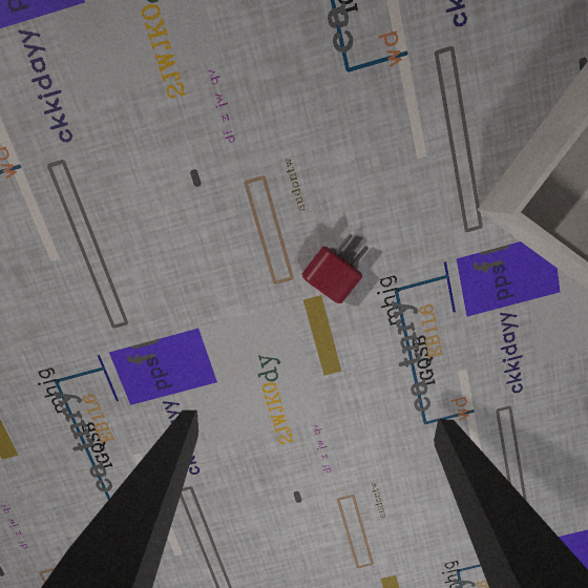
To bring the tool in line with the plug, nudge it right.
The side-to-side move that centers the gripper on the surface at (x=581, y=306) is 181 mm right.
The approach-axis offset between the TCP and the plug is 122 mm.
To land the fingertips on the surface at (x=340, y=50), translate the gripper 16 mm right, 134 mm up and 158 mm forward.
